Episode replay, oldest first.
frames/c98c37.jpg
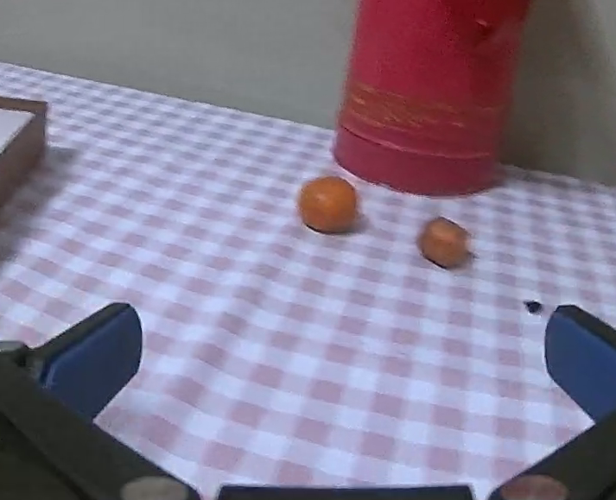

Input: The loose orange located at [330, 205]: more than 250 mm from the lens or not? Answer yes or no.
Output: yes
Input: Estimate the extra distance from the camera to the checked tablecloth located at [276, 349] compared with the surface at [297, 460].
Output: 66 mm
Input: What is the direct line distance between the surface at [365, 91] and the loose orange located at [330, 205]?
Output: 142 mm
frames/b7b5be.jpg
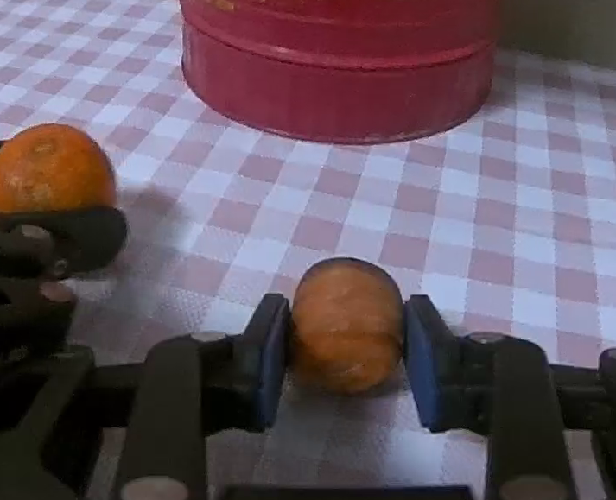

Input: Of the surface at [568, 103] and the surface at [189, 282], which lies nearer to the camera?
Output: the surface at [189, 282]
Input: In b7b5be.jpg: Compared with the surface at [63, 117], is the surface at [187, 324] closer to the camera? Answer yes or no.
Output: yes
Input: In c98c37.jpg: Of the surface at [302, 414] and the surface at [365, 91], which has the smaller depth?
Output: the surface at [302, 414]
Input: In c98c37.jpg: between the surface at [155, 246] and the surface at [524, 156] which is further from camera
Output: the surface at [524, 156]
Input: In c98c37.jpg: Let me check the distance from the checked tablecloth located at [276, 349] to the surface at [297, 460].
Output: 78 mm
